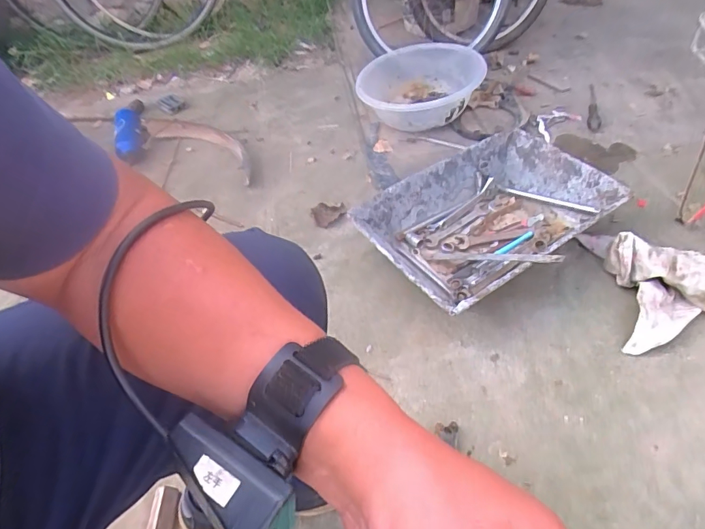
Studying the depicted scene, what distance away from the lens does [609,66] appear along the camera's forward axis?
1.255 m

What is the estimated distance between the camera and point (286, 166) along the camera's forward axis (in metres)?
1.196

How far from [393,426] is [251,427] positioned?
0.071 meters

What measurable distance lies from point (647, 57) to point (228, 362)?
1.445 metres

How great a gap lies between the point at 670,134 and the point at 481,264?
0.646 m

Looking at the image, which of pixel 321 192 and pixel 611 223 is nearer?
pixel 611 223

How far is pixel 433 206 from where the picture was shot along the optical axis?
0.970 metres

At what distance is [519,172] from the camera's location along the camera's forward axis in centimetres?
97.5

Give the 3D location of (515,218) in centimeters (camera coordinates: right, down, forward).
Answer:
(34.1, -9.6, 93.9)

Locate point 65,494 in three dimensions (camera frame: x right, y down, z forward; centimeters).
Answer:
(-19.2, 15.3, 30.0)

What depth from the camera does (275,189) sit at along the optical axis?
1.113 m

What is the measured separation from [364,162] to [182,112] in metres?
0.636

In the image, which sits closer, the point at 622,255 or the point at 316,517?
the point at 316,517

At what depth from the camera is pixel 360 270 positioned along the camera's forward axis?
3.036ft

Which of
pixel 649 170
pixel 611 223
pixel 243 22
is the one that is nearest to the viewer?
pixel 611 223

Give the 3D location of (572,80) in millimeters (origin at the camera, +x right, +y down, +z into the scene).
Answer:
(615, -514, 1256)

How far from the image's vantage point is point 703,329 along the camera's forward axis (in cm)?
73.8

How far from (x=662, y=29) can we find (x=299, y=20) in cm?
123.1

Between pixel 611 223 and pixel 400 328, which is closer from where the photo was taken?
pixel 400 328

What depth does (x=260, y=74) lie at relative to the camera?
1556 mm

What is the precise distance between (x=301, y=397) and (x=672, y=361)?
734mm

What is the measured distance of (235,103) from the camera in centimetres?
145.8

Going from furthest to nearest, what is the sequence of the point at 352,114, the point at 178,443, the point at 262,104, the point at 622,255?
the point at 262,104 > the point at 352,114 > the point at 622,255 > the point at 178,443
